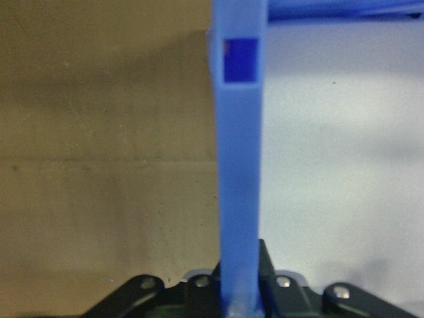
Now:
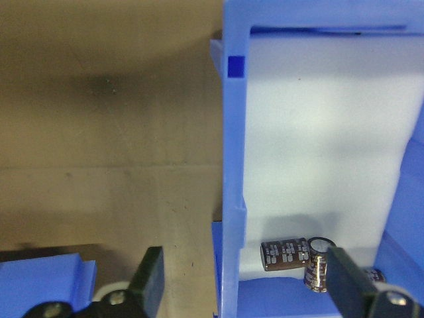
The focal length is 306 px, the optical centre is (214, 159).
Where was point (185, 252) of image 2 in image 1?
[159, 264]
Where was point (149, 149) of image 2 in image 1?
[113, 140]
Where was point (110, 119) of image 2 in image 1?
[64, 101]
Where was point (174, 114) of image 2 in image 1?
[143, 97]
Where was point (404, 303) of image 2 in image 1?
on the gripper
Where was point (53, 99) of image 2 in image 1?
out of view
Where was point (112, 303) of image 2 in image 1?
on the gripper
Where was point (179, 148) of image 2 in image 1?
[150, 140]
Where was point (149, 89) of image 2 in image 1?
[111, 63]
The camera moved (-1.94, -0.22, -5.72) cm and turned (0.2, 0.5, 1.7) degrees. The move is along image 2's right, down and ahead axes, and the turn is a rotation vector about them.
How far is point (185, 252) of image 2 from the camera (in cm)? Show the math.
In image 1: (159, 264)
Lens distortion: small
Corrected for the turn = (159, 264) rotated by (-0.2, -0.5, -1.7) degrees = (159, 267)
Shift in x = 159 - 185 = -26 px
Pixels from centre = 159 - 214 = -55 px
Depth = (focal length * move right - pixels from centre * move ahead) / shift = (306 * (-1.94) - (-55) * (-5.72)) / (-26) = (-593.64 - 314.6) / (-26) = -908.24 / (-26) = 34.9 cm
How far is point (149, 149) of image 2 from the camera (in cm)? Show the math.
In image 1: (113, 140)
Lens distortion: small
Corrected for the turn = (113, 140) rotated by (-0.2, -0.5, -1.7) degrees = (110, 144)
Shift in x = 110 - 149 = -39 px
Pixels from centre = 110 - 214 = -104 px
Depth = (focal length * move right - pixels from centre * move ahead) / shift = (306 * (-1.94) - (-104) * (-5.72)) / (-39) = (-593.64 - 594.88) / (-39) = -1188.52 / (-39) = 30.5 cm
